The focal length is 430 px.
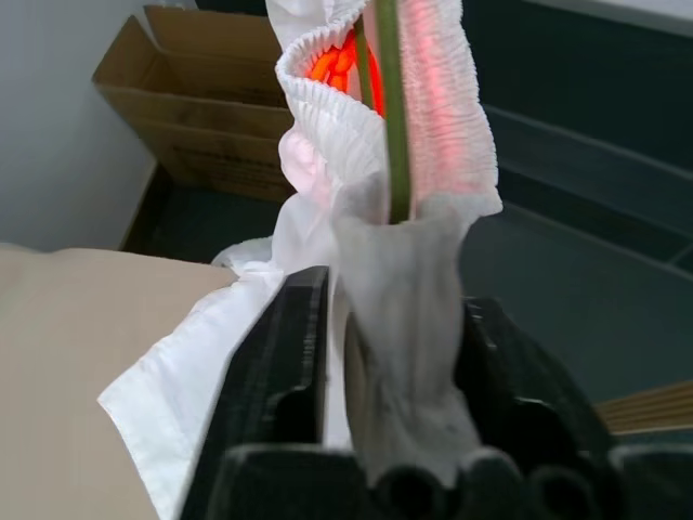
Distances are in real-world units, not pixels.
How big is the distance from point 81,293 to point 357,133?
31.1cm

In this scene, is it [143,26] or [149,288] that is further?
[143,26]

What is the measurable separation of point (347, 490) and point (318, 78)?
0.372 ft

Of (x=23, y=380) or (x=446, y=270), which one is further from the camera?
(x=23, y=380)

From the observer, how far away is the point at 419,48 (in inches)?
4.11

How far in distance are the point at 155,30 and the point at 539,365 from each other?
1.120m

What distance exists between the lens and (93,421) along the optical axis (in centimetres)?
27.4

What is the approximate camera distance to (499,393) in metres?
0.062

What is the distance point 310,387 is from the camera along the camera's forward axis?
0.060 meters

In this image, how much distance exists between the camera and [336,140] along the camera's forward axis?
0.342ft

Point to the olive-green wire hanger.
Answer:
(390, 120)

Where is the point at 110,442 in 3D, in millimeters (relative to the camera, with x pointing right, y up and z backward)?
(-145, -116, -267)

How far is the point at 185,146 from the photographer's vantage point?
984 millimetres

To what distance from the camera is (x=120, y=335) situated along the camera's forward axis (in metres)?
0.303

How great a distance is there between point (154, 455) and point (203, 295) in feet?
0.362

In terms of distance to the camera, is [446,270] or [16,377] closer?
[446,270]

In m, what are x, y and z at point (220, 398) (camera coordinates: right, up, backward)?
(-0.017, -0.020, -0.061)

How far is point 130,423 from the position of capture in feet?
0.886
